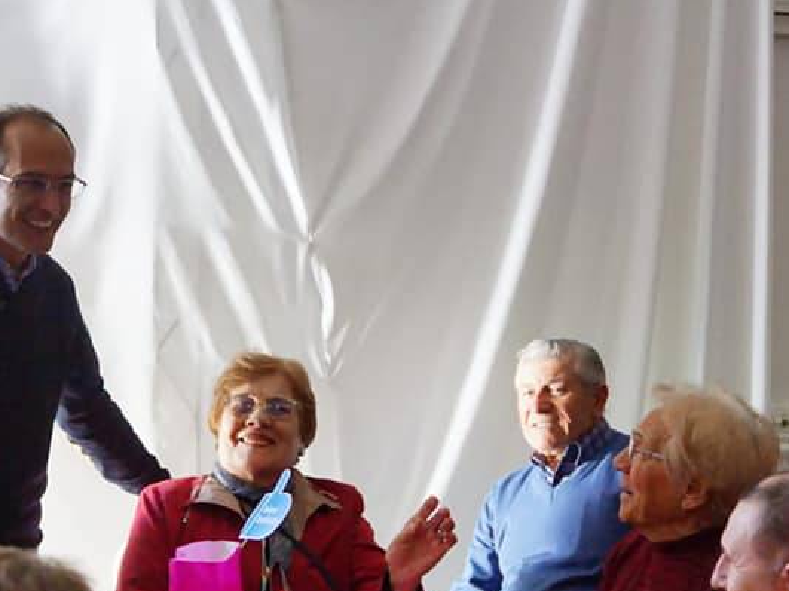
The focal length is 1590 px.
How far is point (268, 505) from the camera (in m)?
2.539
